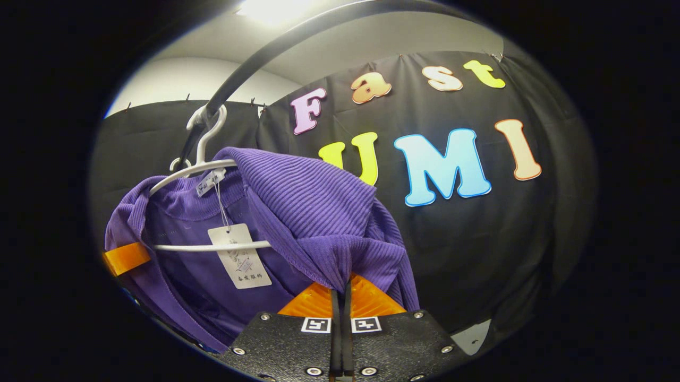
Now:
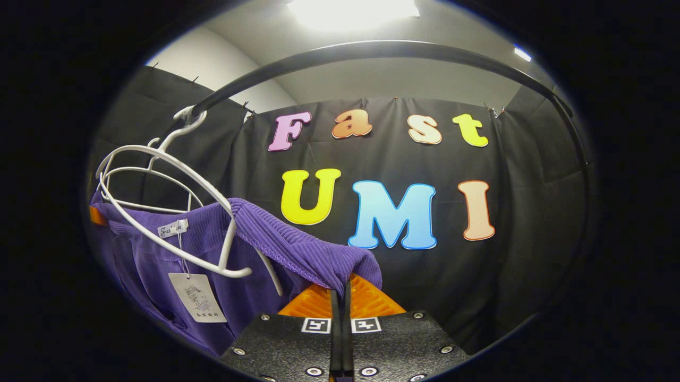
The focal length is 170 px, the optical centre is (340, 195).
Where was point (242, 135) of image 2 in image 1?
[263, 128]
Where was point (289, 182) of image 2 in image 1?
[328, 157]
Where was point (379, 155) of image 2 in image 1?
[408, 109]
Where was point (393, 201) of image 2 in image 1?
[439, 151]
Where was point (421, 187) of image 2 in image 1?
[461, 132]
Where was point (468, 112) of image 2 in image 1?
[474, 58]
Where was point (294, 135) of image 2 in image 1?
[315, 112]
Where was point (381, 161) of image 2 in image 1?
[413, 114]
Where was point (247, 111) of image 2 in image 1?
[258, 106]
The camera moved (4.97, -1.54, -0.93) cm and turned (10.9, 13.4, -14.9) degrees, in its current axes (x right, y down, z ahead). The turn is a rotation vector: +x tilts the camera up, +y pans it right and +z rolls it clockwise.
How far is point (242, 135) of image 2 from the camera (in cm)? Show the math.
Match in image 1: (263, 128)
Lens distortion: too large to triangulate
Depth by eye ≈ 106.6 cm
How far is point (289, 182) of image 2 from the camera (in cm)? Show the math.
Match in image 1: (328, 157)
Lens distortion: small
With the camera's turn undone = (328, 157) rotated by (-10.9, -13.4, 14.9) degrees = (294, 182)
Disparity in x = 294 - 289 = 5 px, too small to triangulate
Depth by eye ≈ 88.6 cm
